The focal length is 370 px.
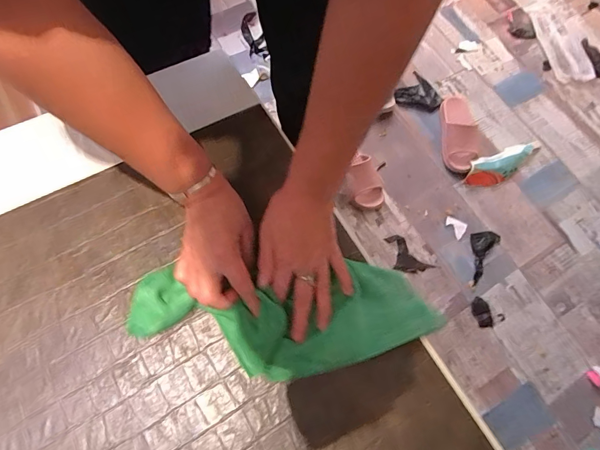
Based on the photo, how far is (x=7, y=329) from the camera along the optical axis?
406 millimetres

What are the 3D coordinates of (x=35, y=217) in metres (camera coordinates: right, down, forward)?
(-0.324, -0.010, 0.455)

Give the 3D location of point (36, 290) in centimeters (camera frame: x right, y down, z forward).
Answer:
(-30.0, 7.5, 42.3)

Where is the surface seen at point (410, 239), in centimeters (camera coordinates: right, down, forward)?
(29.8, 3.8, 98.6)

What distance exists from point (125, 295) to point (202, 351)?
0.110m

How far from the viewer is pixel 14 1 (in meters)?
0.243

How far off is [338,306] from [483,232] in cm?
72.7

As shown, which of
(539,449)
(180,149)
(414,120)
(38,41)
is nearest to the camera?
(38,41)

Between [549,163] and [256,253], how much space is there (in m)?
1.034

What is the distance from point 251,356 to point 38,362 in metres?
0.226

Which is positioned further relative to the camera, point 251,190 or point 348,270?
point 251,190

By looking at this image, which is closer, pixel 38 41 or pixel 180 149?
pixel 38 41

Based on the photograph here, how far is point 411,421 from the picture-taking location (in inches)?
15.64

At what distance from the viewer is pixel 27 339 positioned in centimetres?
40.5

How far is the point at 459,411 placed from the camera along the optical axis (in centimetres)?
39.9

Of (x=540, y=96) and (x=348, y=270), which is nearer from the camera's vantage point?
(x=348, y=270)

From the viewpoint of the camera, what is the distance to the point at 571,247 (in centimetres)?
98.6

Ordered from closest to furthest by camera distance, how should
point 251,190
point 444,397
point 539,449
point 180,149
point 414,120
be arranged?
point 180,149 → point 444,397 → point 251,190 → point 539,449 → point 414,120

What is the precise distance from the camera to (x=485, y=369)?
874mm

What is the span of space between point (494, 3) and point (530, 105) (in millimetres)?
471

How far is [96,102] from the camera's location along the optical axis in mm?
303

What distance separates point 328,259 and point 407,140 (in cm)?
79.0

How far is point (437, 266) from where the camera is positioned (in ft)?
3.129
